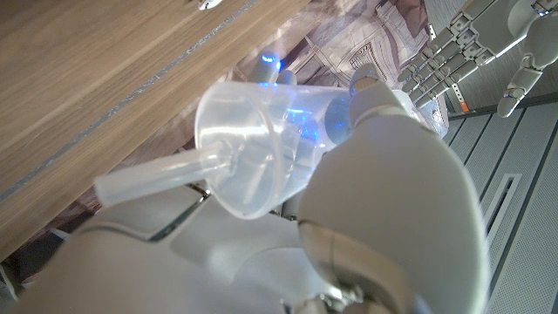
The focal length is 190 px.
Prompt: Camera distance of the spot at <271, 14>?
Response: 51.0 centimeters

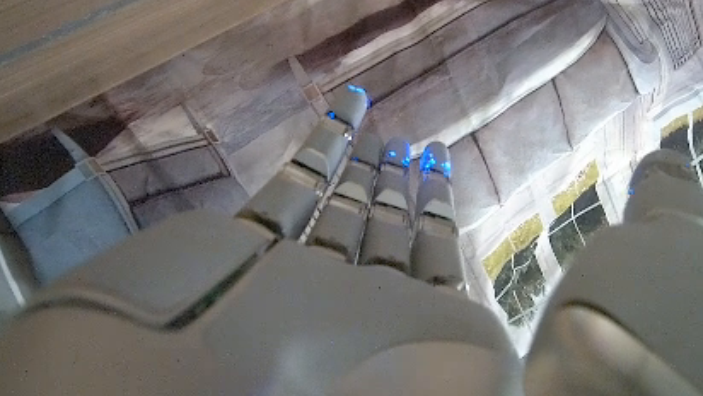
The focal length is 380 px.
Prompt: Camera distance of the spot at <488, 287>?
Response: 69.4 centimeters

